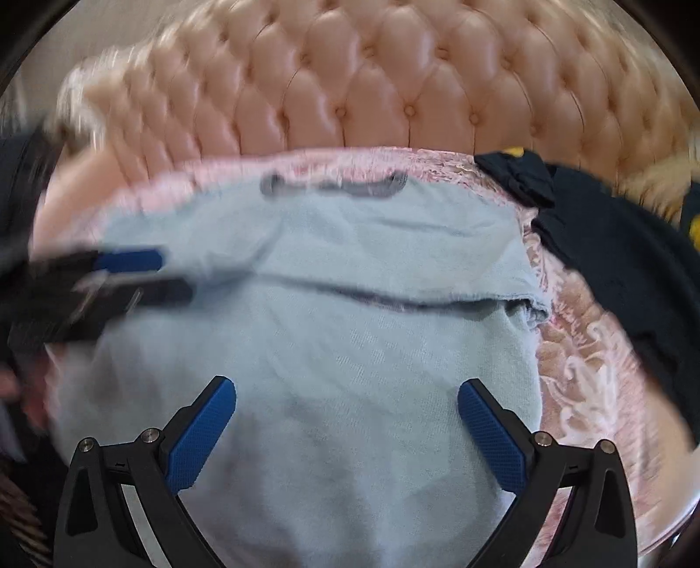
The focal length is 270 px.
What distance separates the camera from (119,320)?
179 mm

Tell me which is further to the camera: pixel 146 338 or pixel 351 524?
pixel 146 338

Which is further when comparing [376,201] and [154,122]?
[154,122]

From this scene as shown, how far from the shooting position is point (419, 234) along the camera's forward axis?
0.649ft

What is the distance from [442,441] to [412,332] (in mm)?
62

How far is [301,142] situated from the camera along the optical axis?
1.828ft

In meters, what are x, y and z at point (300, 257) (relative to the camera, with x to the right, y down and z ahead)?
(-0.032, -0.031, 0.190)

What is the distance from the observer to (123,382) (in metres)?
0.14

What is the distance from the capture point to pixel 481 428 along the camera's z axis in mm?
89

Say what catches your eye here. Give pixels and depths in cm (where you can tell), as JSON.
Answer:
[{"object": "tufted headboard", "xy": [371, 87], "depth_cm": 43.6}, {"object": "light blue shirt", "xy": [350, 349], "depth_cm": 14.2}, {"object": "dark navy garment", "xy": [635, 271]}]

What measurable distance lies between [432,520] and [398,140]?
0.63 metres

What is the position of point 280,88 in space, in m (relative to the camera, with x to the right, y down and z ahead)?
(-0.147, -0.480, 0.457)

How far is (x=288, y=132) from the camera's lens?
541 millimetres

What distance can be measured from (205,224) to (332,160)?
0.777 feet

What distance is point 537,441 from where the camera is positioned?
6.4cm

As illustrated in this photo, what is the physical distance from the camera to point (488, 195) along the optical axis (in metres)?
0.28

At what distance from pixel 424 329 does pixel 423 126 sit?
532mm

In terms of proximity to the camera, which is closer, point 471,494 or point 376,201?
point 471,494
